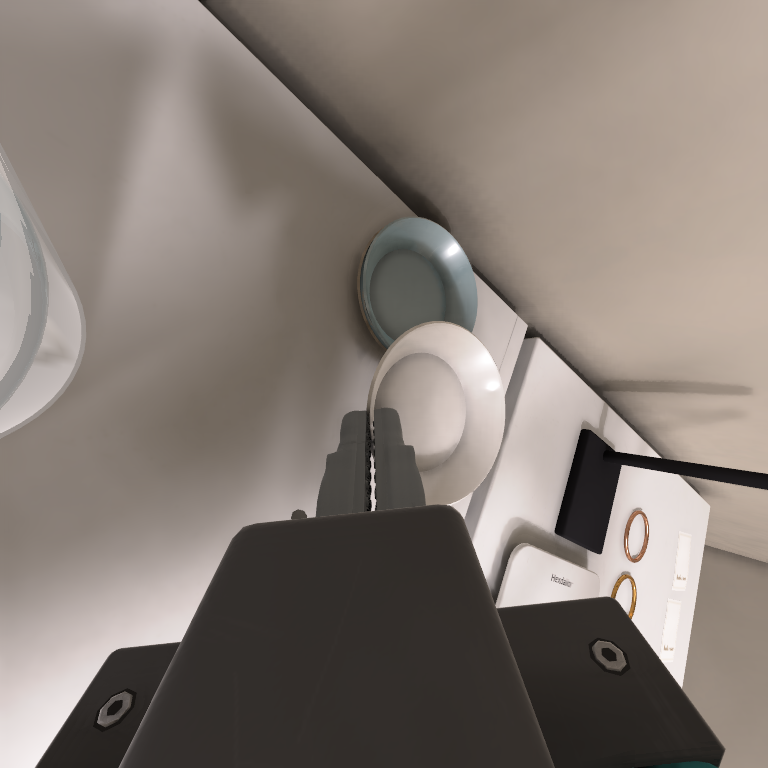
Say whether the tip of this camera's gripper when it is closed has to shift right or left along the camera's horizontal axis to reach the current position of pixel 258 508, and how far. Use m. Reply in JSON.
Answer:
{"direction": "left", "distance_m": 0.068}

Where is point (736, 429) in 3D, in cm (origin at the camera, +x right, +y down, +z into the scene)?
(40.9, 5.3, 41.2)

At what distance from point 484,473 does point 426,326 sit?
3.68 inches

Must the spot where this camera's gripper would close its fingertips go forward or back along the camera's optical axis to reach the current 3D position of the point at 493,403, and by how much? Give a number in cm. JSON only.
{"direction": "forward", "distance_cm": 5.3}

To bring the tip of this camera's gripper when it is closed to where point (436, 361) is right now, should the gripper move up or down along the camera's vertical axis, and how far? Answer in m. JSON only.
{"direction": "up", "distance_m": 0.033}

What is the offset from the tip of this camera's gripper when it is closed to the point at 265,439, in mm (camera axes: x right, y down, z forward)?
(-64, 13, 43)

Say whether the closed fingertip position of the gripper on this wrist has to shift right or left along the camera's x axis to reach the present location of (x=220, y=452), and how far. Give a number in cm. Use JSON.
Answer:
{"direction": "left", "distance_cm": 8.5}

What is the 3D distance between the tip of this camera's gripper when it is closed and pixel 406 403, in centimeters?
3.8

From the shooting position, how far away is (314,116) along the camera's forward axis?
0.227 meters

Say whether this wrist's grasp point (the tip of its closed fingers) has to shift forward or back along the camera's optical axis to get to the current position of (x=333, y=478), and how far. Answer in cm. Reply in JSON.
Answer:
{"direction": "back", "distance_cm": 5.5}

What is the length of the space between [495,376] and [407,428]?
0.210 ft

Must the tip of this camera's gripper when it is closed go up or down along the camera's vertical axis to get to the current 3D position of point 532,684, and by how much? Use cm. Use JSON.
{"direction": "down", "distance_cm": 1.9}

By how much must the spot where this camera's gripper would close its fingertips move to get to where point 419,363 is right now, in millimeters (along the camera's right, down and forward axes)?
(26, -31, 38)

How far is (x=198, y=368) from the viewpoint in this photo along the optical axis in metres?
0.191

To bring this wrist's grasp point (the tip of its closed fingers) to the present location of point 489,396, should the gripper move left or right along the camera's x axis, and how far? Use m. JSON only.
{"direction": "right", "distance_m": 0.071}

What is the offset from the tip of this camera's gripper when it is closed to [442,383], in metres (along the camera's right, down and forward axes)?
(0.041, -0.020, 0.048)

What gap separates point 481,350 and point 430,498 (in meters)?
0.090

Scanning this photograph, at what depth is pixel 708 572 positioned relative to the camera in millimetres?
1080

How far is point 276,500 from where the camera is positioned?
21.4 centimetres

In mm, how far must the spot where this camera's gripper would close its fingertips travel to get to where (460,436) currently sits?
79
